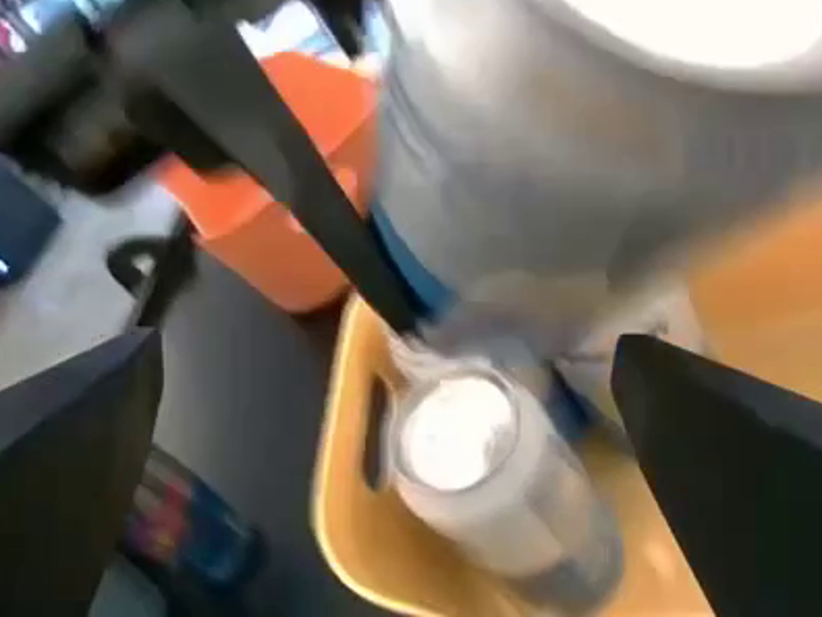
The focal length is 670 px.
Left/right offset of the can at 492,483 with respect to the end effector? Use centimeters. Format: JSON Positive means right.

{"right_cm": 4.6}

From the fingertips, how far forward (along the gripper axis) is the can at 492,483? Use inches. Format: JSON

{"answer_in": 3.7}

